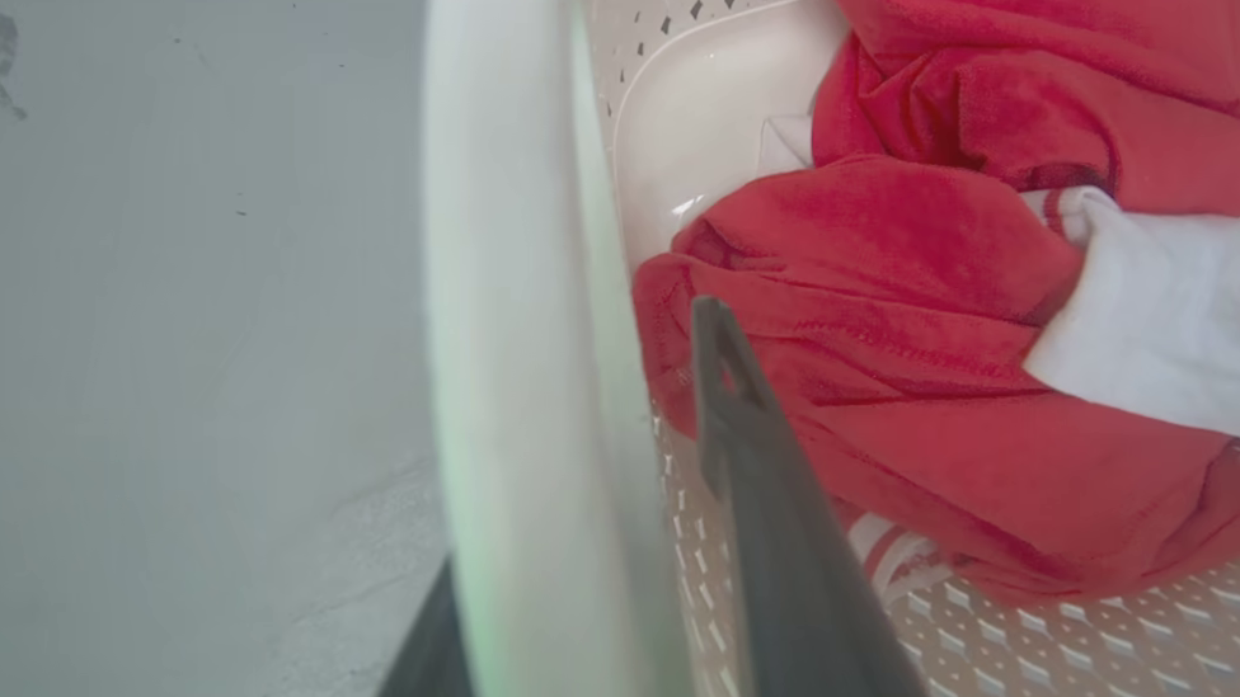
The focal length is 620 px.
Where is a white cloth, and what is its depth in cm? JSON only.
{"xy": [1173, 343], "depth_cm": 16.4}
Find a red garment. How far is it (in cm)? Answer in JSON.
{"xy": [1055, 60], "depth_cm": 16.6}
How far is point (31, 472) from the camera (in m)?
0.196
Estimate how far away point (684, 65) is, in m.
0.207
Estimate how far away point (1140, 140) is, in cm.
16.3
